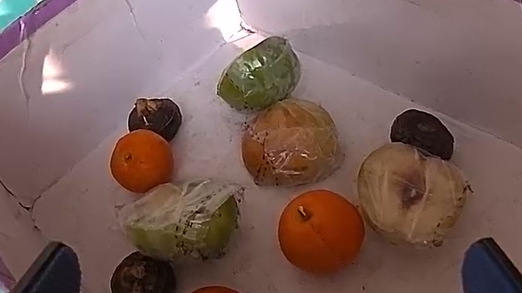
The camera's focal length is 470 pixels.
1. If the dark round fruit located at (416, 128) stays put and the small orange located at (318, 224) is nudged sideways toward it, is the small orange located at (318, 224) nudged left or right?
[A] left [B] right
[B] right
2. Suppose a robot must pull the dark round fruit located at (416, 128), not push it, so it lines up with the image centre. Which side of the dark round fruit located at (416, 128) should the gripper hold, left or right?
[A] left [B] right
[A] left
